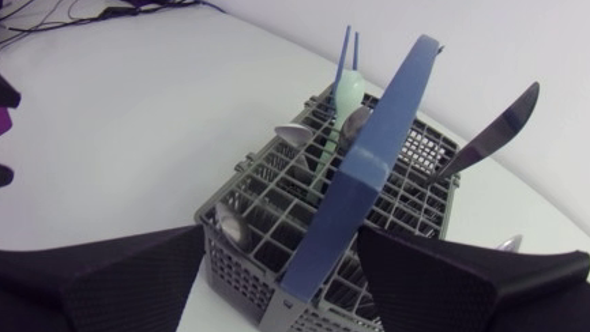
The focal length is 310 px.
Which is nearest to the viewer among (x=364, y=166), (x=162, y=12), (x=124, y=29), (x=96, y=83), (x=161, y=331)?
(x=161, y=331)

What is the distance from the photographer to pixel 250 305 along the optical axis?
0.22m

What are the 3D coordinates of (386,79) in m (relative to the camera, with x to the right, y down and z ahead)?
(0.180, -0.168, 0.572)

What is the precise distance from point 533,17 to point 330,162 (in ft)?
1.44

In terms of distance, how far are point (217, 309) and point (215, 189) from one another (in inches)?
5.39

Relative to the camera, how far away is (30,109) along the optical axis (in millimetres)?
353

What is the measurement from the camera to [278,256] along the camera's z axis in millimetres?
174

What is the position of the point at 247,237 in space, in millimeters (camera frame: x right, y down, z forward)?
(-27, 42, 175)

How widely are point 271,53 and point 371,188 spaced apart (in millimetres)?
543

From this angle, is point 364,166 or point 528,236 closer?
point 364,166

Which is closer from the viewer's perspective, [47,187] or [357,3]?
[47,187]

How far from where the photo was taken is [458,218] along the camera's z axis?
1.249 feet

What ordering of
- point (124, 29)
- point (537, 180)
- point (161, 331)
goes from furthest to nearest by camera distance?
point (124, 29) → point (537, 180) → point (161, 331)

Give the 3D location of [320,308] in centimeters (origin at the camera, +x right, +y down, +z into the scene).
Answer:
(1.4, 7.7, 15.4)

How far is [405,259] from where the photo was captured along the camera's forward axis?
0.08 metres

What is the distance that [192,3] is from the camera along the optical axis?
705 mm

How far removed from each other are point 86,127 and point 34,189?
0.12m

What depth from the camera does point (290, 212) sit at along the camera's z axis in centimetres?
19.4

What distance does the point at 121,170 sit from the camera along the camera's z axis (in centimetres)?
32.6

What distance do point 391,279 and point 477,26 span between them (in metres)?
0.50

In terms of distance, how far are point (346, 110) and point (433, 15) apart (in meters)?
0.35

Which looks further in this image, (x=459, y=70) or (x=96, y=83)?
(x=459, y=70)

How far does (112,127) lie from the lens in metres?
0.37
